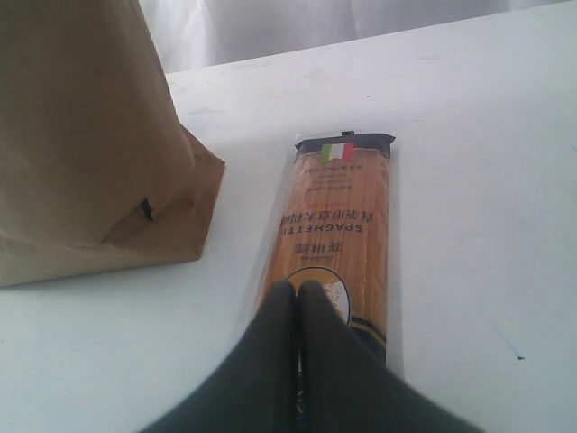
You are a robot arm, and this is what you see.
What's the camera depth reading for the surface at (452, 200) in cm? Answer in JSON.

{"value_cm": 39}

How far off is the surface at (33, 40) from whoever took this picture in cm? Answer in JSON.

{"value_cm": 26}

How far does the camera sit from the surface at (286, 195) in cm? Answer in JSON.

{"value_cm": 44}

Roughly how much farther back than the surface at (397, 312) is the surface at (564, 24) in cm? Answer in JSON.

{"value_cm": 31}

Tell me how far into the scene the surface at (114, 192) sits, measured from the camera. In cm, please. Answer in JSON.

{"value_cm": 34}

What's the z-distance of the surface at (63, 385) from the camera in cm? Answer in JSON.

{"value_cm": 32}

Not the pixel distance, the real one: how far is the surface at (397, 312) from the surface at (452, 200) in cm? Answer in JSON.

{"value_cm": 13}

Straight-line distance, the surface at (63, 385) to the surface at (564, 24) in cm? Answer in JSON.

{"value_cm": 72}

